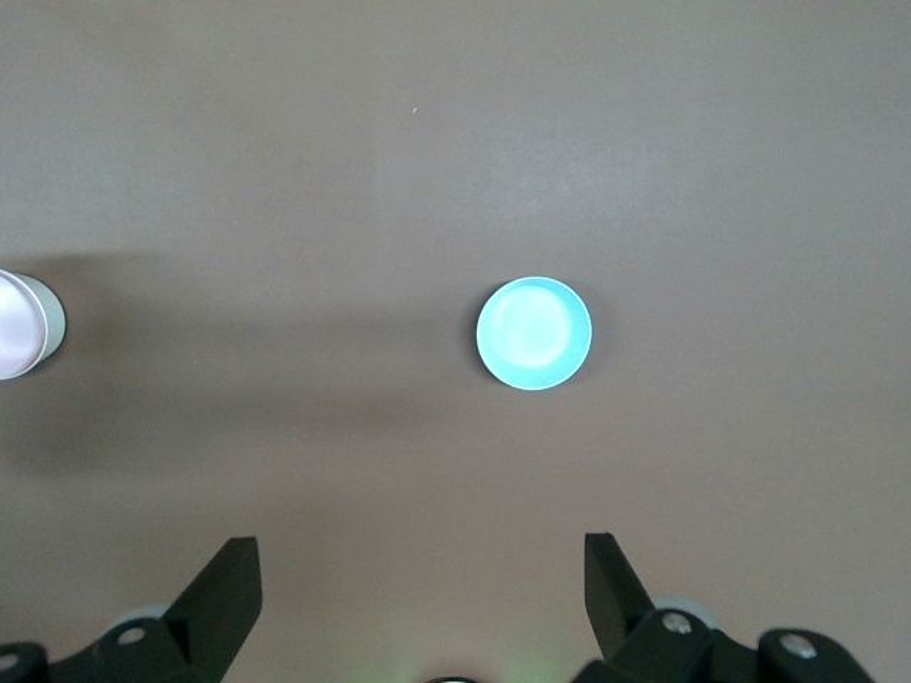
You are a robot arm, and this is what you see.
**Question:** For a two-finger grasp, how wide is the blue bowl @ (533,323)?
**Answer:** 12.0 centimeters

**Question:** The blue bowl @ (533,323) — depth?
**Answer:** 60.3 centimeters

